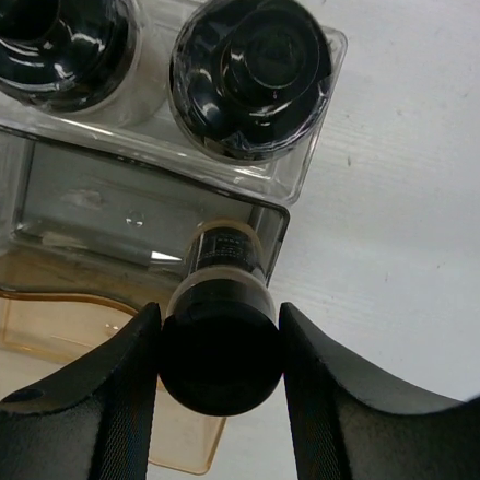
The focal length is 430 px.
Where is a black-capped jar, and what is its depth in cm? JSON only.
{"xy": [250, 69], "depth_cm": 11.4}
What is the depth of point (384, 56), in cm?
24.6
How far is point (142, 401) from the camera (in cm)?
11.1
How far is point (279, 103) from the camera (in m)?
0.14
